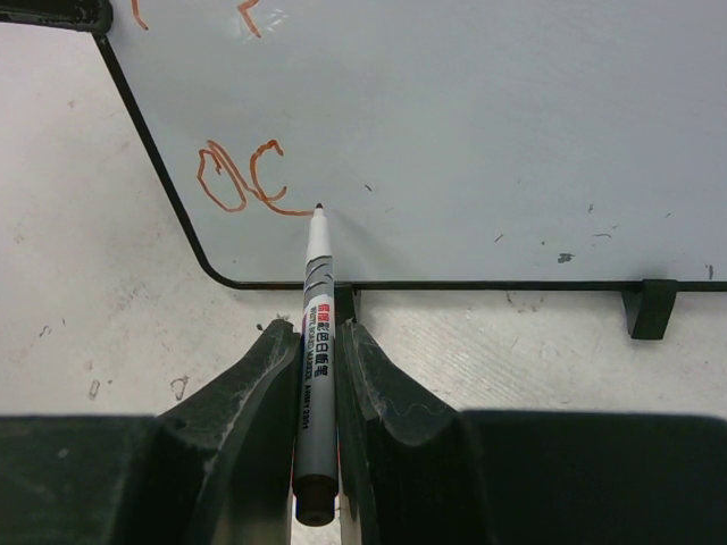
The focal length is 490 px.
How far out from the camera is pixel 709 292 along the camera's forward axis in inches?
9.70

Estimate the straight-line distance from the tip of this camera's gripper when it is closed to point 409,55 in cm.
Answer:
10.4

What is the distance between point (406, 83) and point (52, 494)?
180 millimetres

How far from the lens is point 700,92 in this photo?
0.170 metres

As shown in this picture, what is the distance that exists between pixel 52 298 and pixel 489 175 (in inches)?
11.64

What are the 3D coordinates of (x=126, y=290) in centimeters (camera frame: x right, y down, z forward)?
(-15.6, 1.2, 31.3)

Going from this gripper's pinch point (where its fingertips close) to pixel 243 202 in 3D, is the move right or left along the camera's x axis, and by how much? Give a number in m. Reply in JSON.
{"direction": "left", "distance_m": 0.044}

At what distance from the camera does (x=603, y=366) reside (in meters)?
0.244

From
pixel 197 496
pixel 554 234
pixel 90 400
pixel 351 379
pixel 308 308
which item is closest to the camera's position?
pixel 197 496

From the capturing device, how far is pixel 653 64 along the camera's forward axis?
0.545 ft

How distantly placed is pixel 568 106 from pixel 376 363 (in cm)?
12.9

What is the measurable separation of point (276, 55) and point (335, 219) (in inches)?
3.05

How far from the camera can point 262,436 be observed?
2.49 inches

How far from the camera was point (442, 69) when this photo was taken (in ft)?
0.584

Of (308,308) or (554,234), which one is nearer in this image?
(308,308)

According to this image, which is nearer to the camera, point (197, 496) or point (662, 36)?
point (197, 496)

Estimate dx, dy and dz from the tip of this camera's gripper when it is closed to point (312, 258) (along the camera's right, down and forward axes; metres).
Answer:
(-0.005, -0.023, 0.032)

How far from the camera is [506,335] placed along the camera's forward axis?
257 mm

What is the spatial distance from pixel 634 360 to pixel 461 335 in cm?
8.0

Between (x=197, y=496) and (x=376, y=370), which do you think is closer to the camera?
(x=197, y=496)

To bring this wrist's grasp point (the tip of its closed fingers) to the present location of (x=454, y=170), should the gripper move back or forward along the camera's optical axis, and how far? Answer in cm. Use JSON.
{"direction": "forward", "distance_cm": 5.6}

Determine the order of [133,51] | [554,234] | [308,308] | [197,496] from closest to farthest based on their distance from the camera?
[197,496], [308,308], [133,51], [554,234]

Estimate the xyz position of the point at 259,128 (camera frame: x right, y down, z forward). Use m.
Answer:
(-0.044, -0.061, 0.207)

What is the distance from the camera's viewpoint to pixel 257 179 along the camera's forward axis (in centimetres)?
22.4

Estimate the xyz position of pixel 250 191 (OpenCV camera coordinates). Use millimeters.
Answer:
(-54, -38, 230)

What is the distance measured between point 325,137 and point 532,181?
0.085m

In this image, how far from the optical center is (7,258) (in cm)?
34.3
